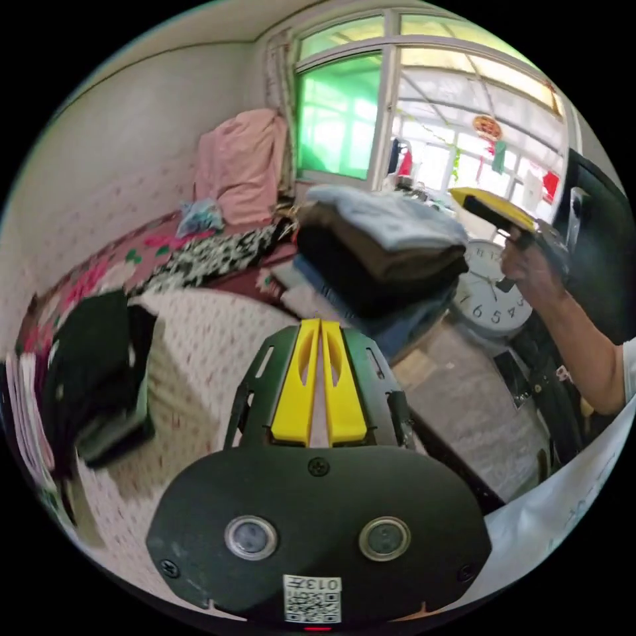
What's the range from the camera to the surface at column 297, row 279? No need to be exact.
approx. 45 cm
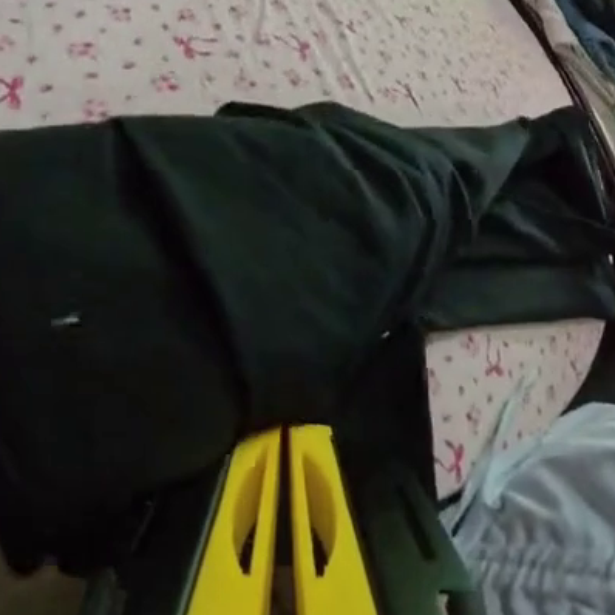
What's the range from the camera to the surface at column 451, row 513? No need to be exact.
approx. 24 cm
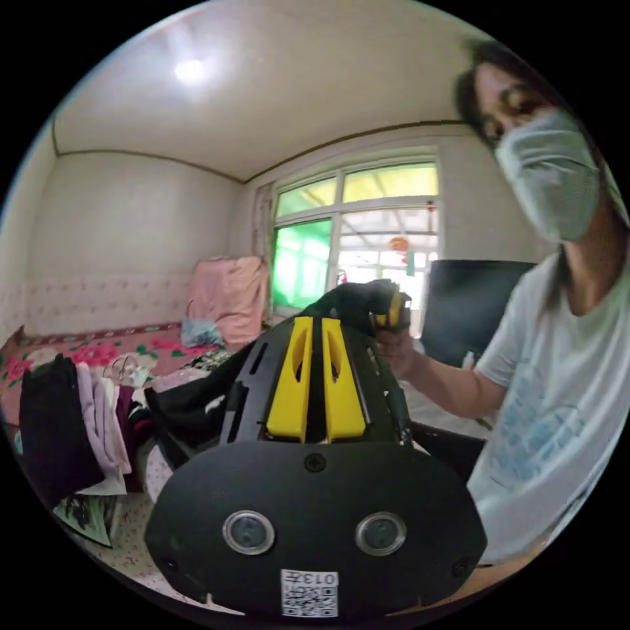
What's the range from the camera to the surface at column 177, row 191? No need to be exact.
approx. 141 cm
